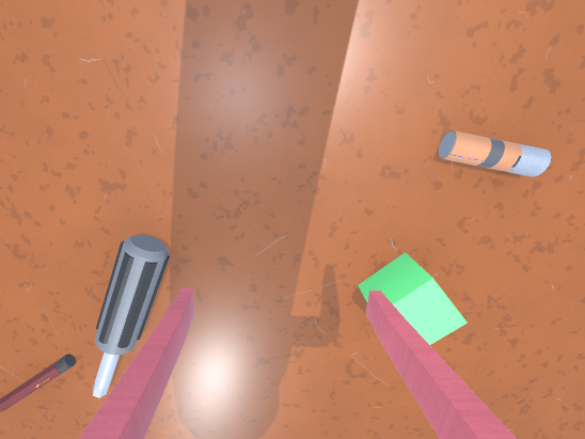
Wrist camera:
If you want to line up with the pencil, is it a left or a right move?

Left.

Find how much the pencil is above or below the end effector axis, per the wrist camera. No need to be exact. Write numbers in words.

One hundred nine millimetres down.

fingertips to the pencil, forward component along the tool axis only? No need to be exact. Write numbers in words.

Fifty-eight millimetres.

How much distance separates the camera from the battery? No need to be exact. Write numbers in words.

One hundred forty-nine millimetres.

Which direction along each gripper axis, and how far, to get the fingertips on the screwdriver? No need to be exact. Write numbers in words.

Eighty-five millimetres to the left, twenty-eight millimetres down, forty-one millimetres forward.

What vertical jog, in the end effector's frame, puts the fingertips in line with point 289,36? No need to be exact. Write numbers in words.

One hundred seven millimetres up.

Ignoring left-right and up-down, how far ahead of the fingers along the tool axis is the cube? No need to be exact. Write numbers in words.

Twenty-six millimetres.

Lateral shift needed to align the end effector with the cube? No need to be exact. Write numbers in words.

Seventy-two millimetres to the right.

